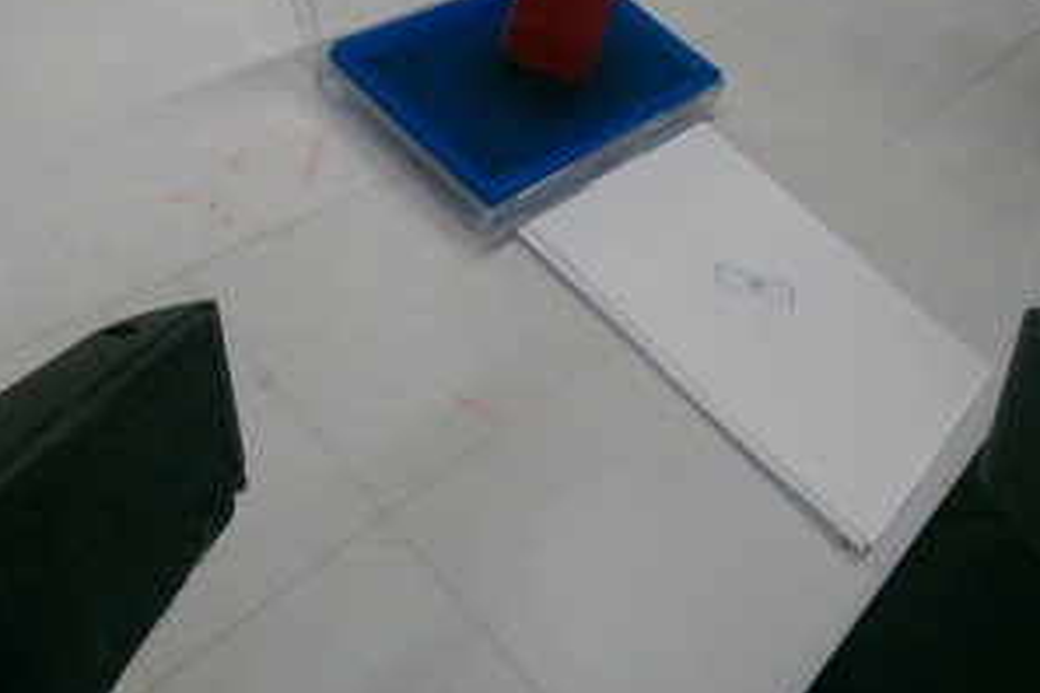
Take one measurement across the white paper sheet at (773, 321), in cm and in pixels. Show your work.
Actual span ≈ 14.7 cm
Endpoints: (613, 173), (926, 463)
Span in the image = √((926 − 613)² + (463 − 173)²) = 427 px
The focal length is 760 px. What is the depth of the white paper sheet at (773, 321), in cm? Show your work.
Depth = focal length × actual span / span in the image = 760 × 14.7 / 427 = 26.2 cm
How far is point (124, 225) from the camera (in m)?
0.215
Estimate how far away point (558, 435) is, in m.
0.218
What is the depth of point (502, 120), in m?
0.258
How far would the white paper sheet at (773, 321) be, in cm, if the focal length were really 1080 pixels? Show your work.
Depth = focal length × actual span / span in the image = 1080 × 14.7 / 427 = 37.2 cm
